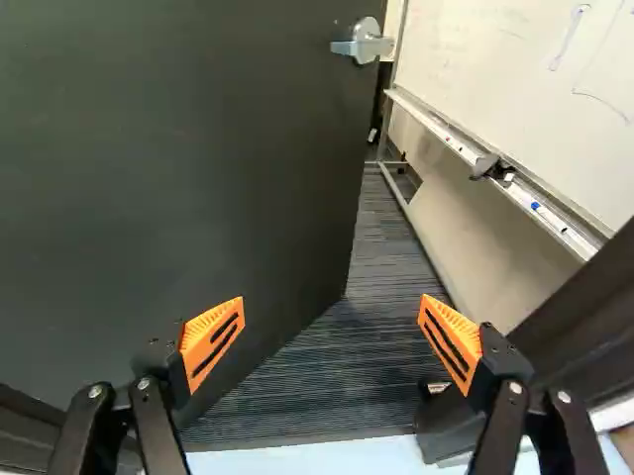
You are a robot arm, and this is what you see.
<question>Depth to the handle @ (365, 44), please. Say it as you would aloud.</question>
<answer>Forty-five centimetres.</answer>
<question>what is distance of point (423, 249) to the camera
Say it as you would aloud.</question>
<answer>One hundred forty-six centimetres.</answer>
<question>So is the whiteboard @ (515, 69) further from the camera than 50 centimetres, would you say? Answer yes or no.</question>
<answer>Yes.</answer>
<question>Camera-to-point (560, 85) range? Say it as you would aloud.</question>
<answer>Fifty-nine centimetres.</answer>
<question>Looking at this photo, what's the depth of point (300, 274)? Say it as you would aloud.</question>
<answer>Eighty-one centimetres.</answer>
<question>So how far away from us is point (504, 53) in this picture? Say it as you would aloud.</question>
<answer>Seventy-five centimetres.</answer>
